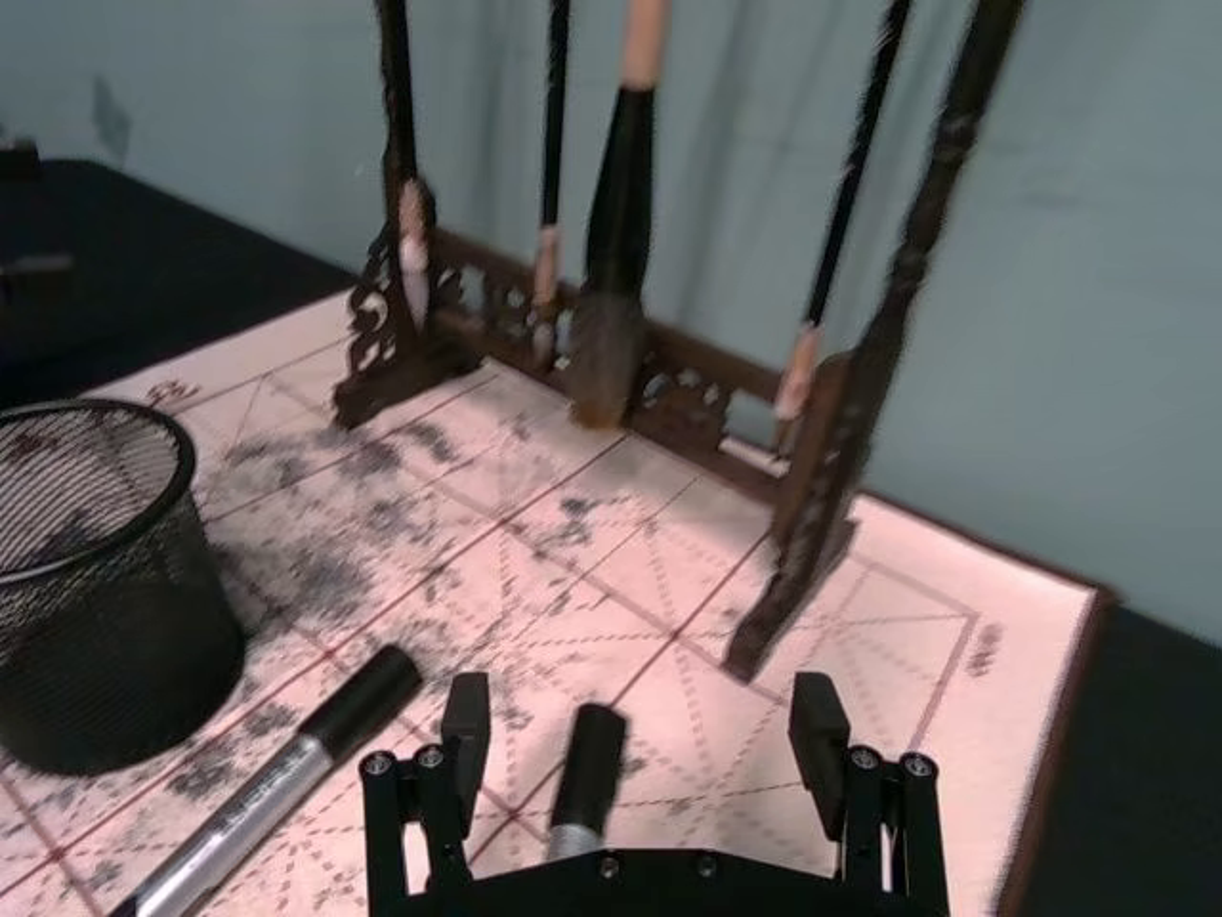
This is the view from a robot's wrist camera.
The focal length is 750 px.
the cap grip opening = 1.9 centimeters
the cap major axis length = 4.3 centimeters
